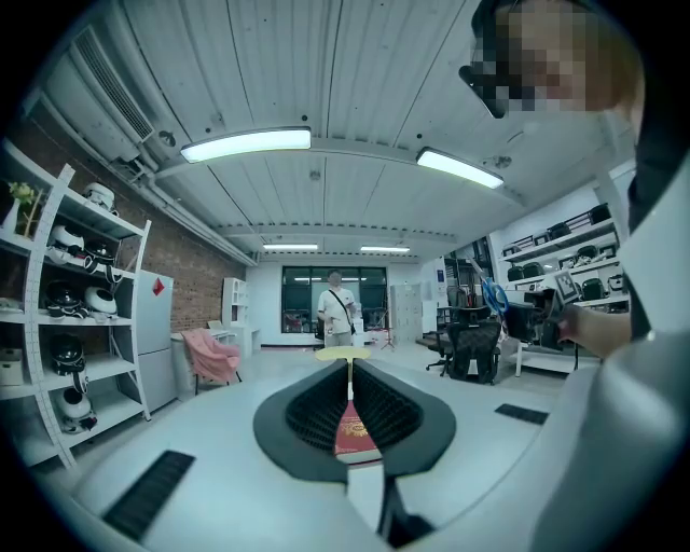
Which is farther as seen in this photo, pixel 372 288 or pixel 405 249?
pixel 372 288

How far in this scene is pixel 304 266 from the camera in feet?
16.845

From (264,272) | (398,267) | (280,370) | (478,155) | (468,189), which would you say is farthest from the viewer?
(398,267)

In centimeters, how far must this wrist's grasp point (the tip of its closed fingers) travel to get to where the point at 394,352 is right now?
453.7

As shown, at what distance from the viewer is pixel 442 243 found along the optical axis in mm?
3867

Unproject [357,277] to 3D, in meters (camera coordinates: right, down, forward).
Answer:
(0.310, -0.030, 5.364)

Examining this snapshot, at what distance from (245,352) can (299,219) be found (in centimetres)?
326.1

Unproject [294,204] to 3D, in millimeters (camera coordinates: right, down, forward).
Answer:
(-914, -1280, 2589)

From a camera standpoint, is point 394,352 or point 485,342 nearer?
point 485,342

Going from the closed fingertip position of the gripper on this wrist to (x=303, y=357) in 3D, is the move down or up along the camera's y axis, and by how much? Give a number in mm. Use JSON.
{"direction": "down", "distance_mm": 1889}

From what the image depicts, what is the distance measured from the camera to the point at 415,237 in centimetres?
370.5

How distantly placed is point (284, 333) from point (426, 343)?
4230 millimetres

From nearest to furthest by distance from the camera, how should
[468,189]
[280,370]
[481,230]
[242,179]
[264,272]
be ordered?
[242,179] < [468,189] < [280,370] < [481,230] < [264,272]

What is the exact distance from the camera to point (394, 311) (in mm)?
5020

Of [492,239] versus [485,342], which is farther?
[492,239]

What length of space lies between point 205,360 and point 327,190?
2931 mm

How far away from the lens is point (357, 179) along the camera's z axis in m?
2.083

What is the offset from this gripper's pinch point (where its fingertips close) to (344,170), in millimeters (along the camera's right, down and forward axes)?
(-55, -1478, 1814)

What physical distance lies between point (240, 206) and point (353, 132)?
2.263 meters

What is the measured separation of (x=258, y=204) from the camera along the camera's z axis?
8.117 ft

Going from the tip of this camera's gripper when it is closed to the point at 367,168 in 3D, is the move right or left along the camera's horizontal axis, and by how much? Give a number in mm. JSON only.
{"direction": "right", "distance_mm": 240}

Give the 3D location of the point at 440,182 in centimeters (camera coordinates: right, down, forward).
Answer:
(137.3, -142.9, 203.3)

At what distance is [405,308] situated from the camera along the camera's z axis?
196.29 inches

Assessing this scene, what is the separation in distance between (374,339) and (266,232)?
4.129 m

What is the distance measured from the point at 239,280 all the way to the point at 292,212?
2.427 metres

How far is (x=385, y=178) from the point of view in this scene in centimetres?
205.2

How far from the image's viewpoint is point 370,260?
547.9 centimetres
